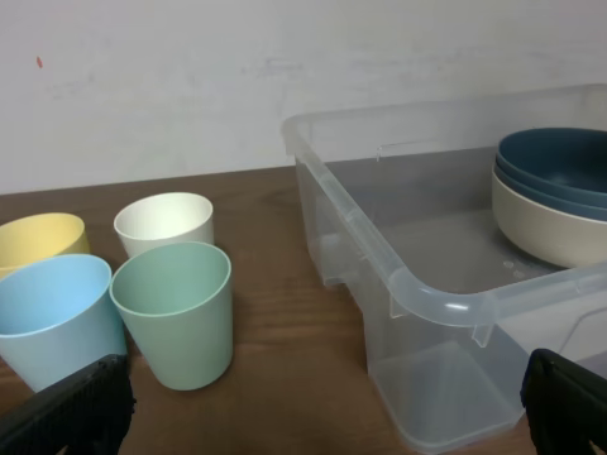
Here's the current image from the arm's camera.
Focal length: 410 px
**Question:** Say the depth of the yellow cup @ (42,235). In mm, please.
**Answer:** Around 336 mm

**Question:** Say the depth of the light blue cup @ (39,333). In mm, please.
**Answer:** Around 229 mm

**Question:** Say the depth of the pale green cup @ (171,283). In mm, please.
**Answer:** Around 308 mm

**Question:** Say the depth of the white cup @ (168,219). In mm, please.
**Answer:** Around 365 mm

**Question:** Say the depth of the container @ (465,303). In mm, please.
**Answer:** Around 163 mm

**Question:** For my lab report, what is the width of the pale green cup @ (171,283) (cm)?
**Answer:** Around 6.8 cm

